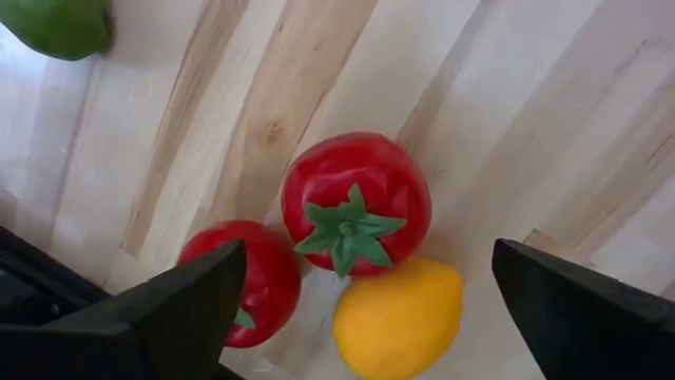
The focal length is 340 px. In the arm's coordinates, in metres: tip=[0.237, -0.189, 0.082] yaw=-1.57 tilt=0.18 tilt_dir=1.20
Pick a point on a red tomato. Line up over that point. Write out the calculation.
Red tomato: at (354, 196)
Going straight down, the gripper lands at: (377, 222)
Gap right in the picture: about -0.010 m
Gap up in the picture: about 0.010 m
Picture right, in the arm's axes = (cos(yaw), sin(yaw)) = (cos(-1.57), sin(-1.57)) = (0.001, -1.000)
Picture up, in the arm's axes = (-sin(yaw), cos(yaw)) = (1.000, 0.001)
Move = gap right * picture right + gap up * picture up = -0.010 * (0.001, -1.000) + 0.010 * (1.000, 0.001) = (0.010, 0.010) m
Target = tip + move = (0.237, -0.189) + (0.010, 0.010) = (0.247, -0.179) m
Length of the move = sqrt(0.010^2 + 0.010^2) = 0.014 m
Lined up before moving (within 0.02 m)? 0.014 < 0.02, so yes
